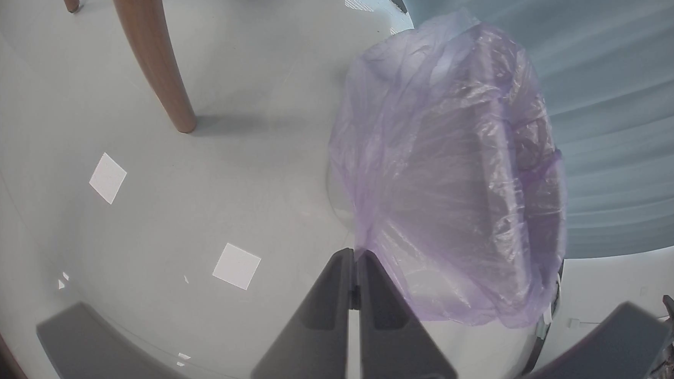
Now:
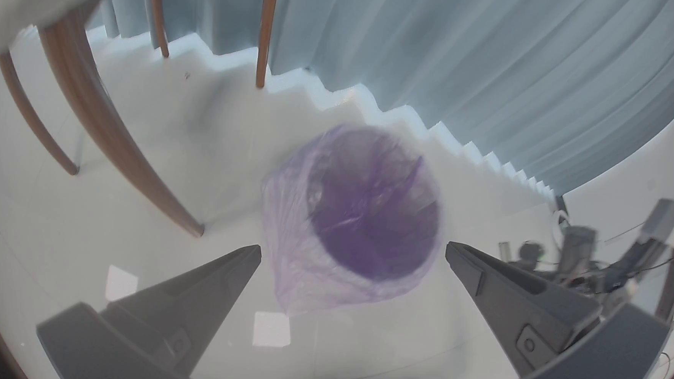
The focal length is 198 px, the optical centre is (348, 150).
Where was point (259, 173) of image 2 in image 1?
[305, 81]
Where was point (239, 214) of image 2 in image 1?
[257, 123]
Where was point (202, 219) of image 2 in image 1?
[201, 109]
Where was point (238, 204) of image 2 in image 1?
[260, 110]
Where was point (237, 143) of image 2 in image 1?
[290, 35]
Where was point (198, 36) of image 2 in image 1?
out of view
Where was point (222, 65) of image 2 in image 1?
out of view
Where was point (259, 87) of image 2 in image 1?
out of view
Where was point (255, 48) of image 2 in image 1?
out of view
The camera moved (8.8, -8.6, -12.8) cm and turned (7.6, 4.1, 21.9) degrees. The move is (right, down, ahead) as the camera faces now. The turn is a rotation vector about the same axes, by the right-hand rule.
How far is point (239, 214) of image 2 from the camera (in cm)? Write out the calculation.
Same point in image 1: (257, 123)
Lens distortion: too large to triangulate
Depth by eye ≈ 37.9 cm
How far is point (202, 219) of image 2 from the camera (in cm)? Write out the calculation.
Same point in image 1: (201, 109)
Lens distortion: too large to triangulate
Depth by eye ≈ 33.8 cm
